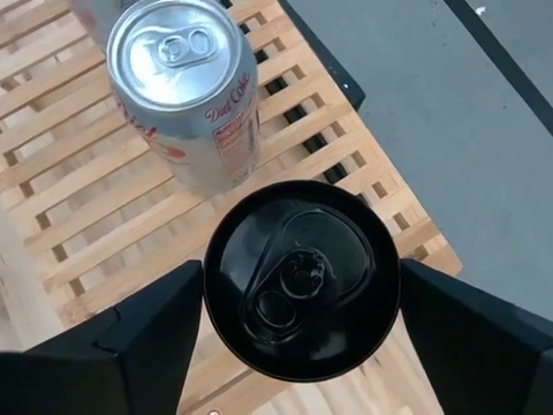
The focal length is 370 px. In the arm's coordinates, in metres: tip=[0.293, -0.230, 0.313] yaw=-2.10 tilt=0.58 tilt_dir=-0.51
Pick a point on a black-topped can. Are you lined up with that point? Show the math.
Black-topped can: pixel (300, 283)
Spot straight below the gripper: (305, 273)
Gap right in the image ≈ -0.003 m
Gap up in the image ≈ -0.003 m
Image right, in the arm's axes = (cos(yaw), sin(yaw)) = (cos(-2.10), sin(-2.10)) = (-0.505, -0.863)
Image up, in the arm's axes = (-sin(yaw), cos(yaw)) = (0.863, -0.505)
Move = gap right × image right + gap up × image up = -0.003 × (-0.505, -0.863) + (-0.003) × (0.863, -0.505) = (-0.001, 0.004) m
Goal = tip + move = (0.293, -0.230) + (-0.001, 0.004) = (0.292, -0.226) m
Length of the move = √((-0.001)² + 0.004²) = 0.004 m
Lined up (within 0.02 m)? 0.004 < 0.02, so yes
